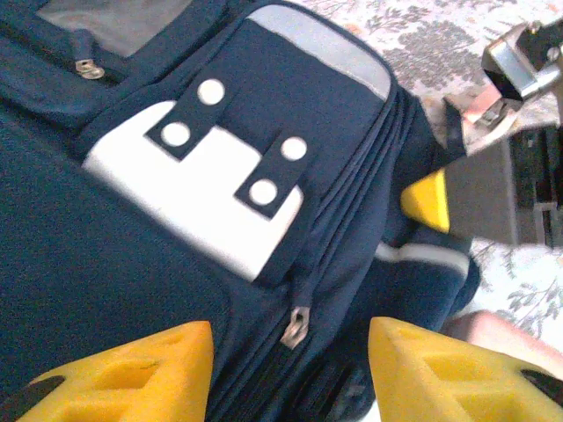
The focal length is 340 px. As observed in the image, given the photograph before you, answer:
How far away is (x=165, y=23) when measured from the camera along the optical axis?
0.794ft

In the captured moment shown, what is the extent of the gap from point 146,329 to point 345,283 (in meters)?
0.100

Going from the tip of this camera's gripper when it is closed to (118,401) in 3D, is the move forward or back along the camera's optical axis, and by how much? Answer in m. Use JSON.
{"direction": "back", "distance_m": 0.034}

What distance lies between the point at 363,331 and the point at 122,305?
0.116m

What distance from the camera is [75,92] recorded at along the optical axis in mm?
190

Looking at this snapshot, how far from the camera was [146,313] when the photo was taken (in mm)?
151

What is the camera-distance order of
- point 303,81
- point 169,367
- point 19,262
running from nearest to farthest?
point 169,367
point 19,262
point 303,81

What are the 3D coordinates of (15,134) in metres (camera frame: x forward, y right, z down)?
(0.173, -0.138, -0.040)

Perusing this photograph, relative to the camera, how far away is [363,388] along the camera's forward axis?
0.520 feet

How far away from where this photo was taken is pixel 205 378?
88 millimetres

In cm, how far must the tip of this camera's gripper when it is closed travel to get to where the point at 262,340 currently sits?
7.1

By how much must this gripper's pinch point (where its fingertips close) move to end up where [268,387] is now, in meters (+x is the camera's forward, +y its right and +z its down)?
(0.064, -0.009, 0.047)

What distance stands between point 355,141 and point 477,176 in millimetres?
72

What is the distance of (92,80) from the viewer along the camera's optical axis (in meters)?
0.200

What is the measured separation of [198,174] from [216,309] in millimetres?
72

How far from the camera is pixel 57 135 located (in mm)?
186

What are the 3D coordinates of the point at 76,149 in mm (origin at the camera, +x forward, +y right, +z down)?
(182, -111, -33)

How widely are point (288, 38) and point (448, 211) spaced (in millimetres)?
156

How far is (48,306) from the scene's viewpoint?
0.478 feet

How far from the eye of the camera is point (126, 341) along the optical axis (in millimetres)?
146

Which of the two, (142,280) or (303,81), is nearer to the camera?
(142,280)

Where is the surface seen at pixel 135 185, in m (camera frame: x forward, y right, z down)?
(0.175, -0.077, -0.014)

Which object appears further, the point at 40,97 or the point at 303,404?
the point at 40,97

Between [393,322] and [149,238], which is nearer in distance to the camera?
[393,322]

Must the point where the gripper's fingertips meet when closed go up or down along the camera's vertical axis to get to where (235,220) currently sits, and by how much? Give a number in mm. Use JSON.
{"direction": "up", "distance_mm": 30}

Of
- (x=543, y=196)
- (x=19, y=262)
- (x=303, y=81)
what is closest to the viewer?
(x=19, y=262)

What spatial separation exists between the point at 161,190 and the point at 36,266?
0.064 m
